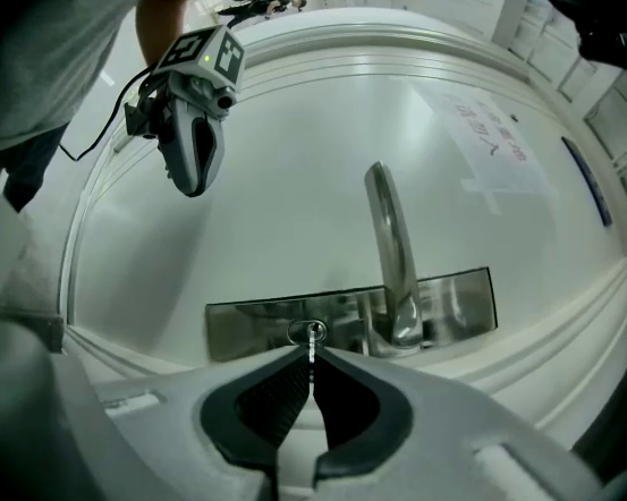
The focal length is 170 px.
Which has the larger distance to the camera, the spot at (x=197, y=317) or the spot at (x=357, y=341)?
Answer:
The spot at (x=197, y=317) is the more distant one.
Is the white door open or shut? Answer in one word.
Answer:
Shut
Depth to the spot at (x=185, y=347), please.
Answer:
It's roughly 16.8 cm from the lens.
delta depth the spot at (x=413, y=221) vs the handle at pixel (x=390, y=253)?
Answer:
Approximately 5.9 cm.
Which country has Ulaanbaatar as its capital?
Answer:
Mongolia
what is distance of the steel lock plate at pixel (x=250, y=323) to the camera
Answer:
Depth: 15.6 cm.
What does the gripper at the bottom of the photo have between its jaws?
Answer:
A key, at the lock
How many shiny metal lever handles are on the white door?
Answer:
There is one lever handle on the door.
